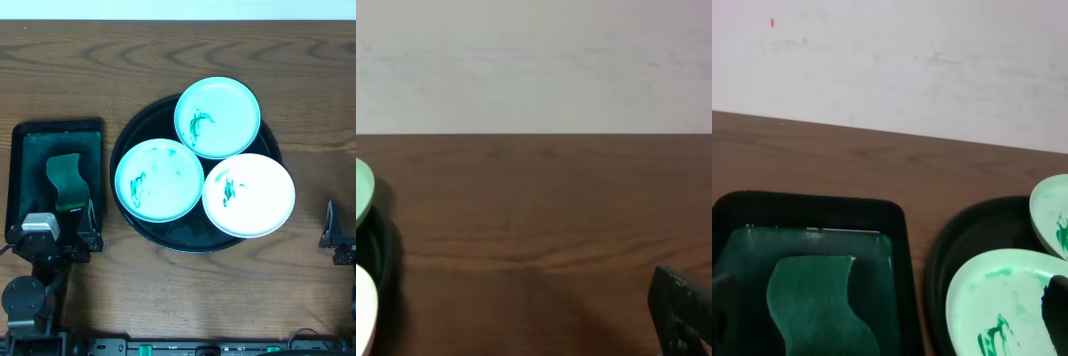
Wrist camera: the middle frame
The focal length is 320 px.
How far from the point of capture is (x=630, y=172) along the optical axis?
0.524m

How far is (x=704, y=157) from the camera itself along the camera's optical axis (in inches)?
22.85

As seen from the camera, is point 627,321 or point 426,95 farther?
point 426,95

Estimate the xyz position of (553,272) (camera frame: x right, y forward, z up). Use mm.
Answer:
(19, 335, -96)

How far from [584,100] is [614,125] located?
0.079 metres

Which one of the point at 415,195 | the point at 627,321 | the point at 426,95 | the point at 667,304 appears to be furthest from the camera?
the point at 426,95

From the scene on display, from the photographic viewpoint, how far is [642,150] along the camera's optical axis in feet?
1.949

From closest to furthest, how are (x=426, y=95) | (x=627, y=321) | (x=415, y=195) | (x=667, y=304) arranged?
(x=667, y=304) → (x=627, y=321) → (x=415, y=195) → (x=426, y=95)

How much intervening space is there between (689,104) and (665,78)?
7.4 centimetres

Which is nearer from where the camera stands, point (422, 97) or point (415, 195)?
point (415, 195)

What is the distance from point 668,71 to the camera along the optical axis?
59.7cm

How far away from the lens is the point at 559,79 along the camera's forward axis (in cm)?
58.4

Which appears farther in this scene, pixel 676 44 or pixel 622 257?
pixel 676 44

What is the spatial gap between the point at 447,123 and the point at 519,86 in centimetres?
15.4

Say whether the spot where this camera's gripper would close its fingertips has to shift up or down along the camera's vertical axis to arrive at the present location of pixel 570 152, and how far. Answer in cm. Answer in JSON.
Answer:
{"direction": "up", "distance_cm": 7.8}

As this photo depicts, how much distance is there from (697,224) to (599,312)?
0.193 metres

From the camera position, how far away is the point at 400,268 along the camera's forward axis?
320 mm

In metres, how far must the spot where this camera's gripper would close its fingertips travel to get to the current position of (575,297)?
0.235

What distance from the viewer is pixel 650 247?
37.7 cm

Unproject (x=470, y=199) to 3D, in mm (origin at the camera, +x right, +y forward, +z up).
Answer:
(-89, 437, -29)

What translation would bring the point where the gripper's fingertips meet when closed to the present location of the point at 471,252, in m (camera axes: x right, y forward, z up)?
(-0.055, 0.255, -0.048)

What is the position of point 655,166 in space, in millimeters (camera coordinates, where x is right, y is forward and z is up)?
(191, 544, 18)

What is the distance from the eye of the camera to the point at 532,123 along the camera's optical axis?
623mm

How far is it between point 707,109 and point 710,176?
0.580 ft

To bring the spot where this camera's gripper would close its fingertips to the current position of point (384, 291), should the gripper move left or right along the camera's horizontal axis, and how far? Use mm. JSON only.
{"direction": "left", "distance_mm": 125}

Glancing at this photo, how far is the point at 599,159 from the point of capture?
1.827 feet

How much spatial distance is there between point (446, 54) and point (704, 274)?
0.482 meters
